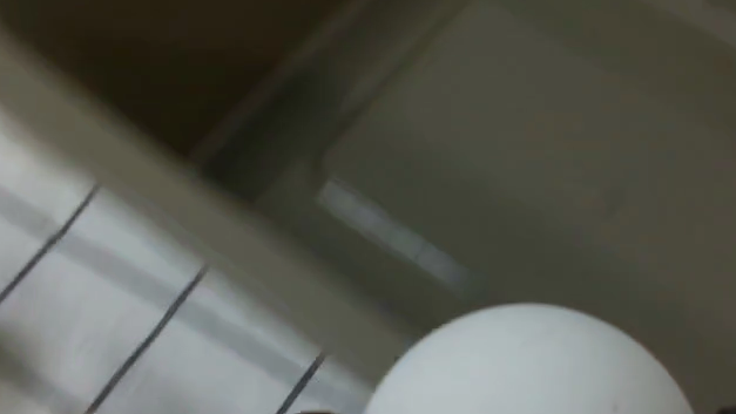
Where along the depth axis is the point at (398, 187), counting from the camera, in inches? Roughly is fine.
14 in.

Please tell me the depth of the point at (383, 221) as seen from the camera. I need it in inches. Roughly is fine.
13 in.

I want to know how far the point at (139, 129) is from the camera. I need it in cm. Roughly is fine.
34 cm.

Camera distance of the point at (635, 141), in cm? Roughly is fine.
35 cm.

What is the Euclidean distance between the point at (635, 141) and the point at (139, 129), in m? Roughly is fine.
0.16 m.

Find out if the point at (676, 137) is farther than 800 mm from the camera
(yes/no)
No.

